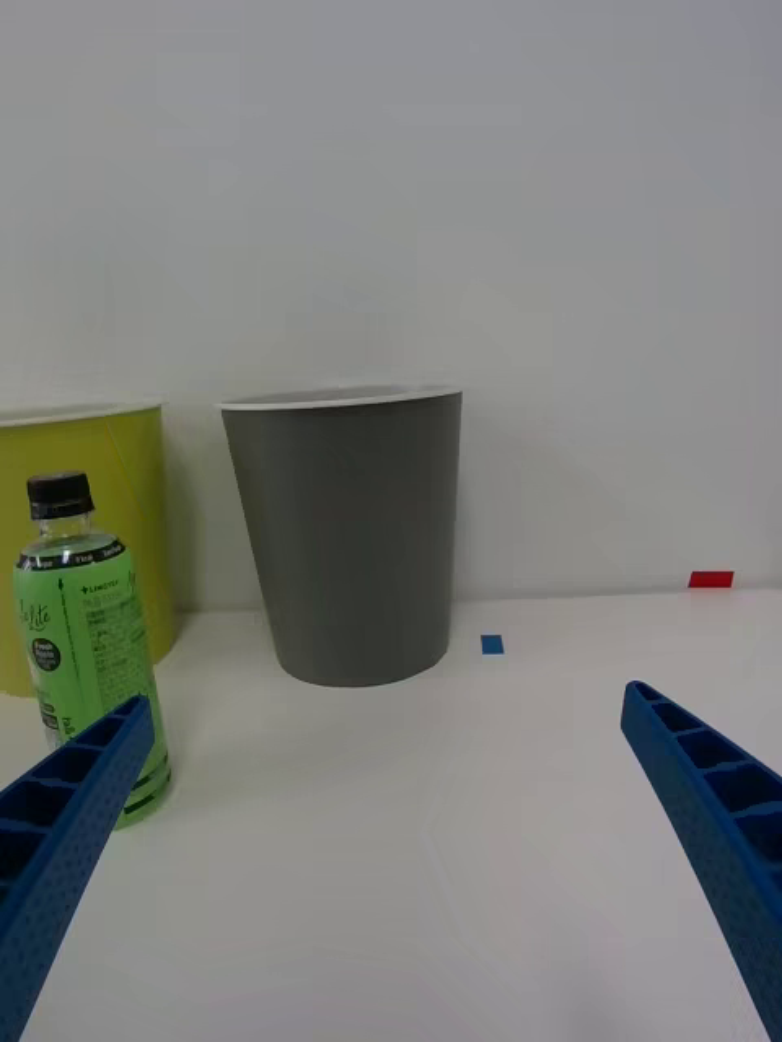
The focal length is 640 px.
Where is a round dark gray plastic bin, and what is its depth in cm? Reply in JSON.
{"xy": [351, 526], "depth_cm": 46.5}
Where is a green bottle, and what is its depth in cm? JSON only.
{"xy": [80, 609], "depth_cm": 33.5}
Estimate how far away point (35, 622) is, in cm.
33.4
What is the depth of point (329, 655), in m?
0.505
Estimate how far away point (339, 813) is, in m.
0.372
